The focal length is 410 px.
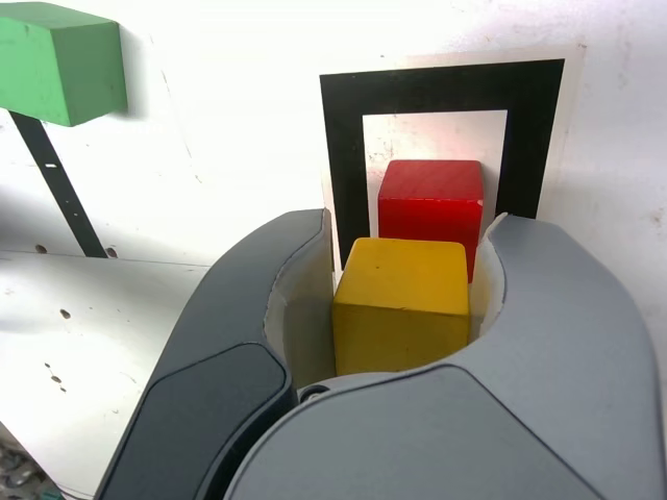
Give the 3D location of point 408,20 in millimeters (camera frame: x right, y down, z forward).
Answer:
(31, -91, 159)

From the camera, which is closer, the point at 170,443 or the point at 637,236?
the point at 170,443

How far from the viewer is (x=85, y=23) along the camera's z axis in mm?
175

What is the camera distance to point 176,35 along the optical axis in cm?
18.6

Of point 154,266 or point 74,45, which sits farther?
point 154,266

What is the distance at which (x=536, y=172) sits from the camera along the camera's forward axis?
179 mm

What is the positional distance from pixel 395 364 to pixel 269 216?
13.0 centimetres

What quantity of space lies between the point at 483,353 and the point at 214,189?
19.3 centimetres

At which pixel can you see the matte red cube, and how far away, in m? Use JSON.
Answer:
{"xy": [433, 201], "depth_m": 0.158}

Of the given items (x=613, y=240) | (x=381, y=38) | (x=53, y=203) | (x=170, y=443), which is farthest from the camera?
(x=53, y=203)

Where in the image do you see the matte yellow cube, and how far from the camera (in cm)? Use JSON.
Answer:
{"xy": [403, 306], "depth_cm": 11.5}

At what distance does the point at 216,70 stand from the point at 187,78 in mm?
17

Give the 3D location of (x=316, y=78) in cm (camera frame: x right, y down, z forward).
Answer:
(-0.6, -7.7, 18.0)

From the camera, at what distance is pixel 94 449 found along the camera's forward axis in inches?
19.12

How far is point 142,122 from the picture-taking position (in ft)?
0.708

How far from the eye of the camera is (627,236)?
18.4 centimetres

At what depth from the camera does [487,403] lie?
5.7 cm

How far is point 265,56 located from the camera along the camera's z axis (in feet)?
0.593

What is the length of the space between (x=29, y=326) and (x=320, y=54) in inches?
14.24
